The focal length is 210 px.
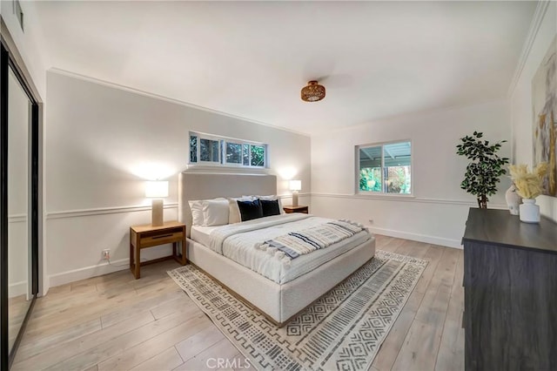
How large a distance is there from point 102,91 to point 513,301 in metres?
4.19

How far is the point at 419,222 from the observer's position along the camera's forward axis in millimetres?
4137

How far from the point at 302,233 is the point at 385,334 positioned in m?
1.16

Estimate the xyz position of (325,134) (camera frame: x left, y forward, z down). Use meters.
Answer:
(-1.21, 5.53, -1.32)

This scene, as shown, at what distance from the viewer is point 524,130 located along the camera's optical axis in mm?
2398

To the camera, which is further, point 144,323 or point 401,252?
point 401,252

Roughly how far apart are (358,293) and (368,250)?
838 mm

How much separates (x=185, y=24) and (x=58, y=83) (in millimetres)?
1915

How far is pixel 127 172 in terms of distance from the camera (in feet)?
9.70

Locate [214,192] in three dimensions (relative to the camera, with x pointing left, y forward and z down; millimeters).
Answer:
(1107, 3697, 128)

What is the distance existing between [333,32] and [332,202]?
4.10m

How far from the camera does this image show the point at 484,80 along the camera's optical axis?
8.96 feet

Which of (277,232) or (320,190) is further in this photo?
(320,190)

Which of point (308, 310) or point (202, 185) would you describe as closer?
point (308, 310)

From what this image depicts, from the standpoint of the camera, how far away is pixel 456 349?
1.57m

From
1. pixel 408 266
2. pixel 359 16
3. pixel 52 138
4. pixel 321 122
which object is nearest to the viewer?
pixel 359 16

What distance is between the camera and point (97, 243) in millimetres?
2725

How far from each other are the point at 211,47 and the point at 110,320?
2.64 metres

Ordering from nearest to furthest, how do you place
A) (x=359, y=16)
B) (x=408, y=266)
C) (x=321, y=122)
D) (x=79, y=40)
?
1. (x=359, y=16)
2. (x=79, y=40)
3. (x=408, y=266)
4. (x=321, y=122)

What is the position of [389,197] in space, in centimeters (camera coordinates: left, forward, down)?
(-233, 448, 25)

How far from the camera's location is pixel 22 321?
5.76 feet

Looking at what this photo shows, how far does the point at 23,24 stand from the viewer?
62.8 inches

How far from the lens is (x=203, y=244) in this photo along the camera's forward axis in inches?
114
